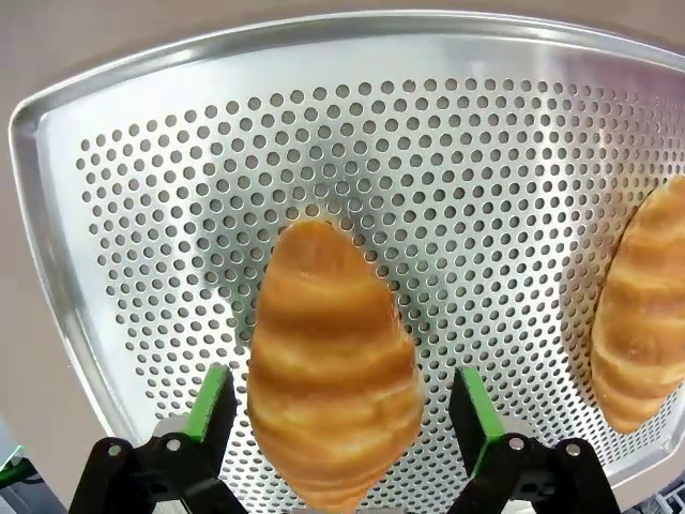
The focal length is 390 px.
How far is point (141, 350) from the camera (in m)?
0.158
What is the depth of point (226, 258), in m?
0.147
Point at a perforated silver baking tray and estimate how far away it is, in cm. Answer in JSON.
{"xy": [486, 150], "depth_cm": 13.9}
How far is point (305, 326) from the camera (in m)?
0.121
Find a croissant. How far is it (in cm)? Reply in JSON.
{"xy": [336, 391], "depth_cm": 12.0}
